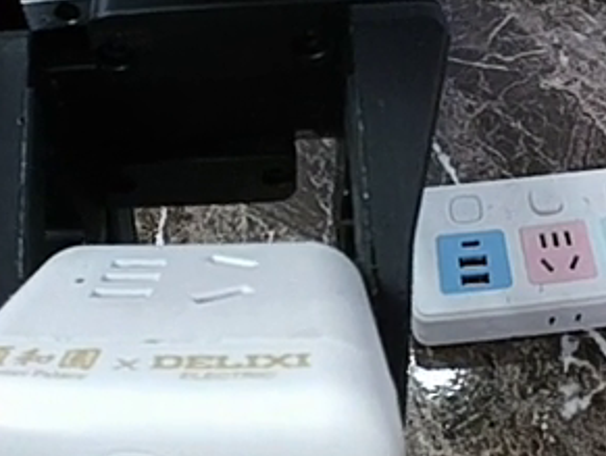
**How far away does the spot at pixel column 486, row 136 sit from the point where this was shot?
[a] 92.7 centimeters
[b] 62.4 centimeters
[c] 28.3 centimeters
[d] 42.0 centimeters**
[d]

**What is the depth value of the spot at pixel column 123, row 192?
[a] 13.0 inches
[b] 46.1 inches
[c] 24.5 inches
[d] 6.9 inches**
[d]

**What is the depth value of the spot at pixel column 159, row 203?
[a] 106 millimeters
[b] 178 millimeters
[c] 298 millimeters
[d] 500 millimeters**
[b]

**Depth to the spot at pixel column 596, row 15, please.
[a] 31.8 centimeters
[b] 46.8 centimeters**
[b]

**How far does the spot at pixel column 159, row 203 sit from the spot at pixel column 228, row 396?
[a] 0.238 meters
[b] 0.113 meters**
[b]

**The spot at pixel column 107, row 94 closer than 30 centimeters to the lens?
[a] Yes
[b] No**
[a]

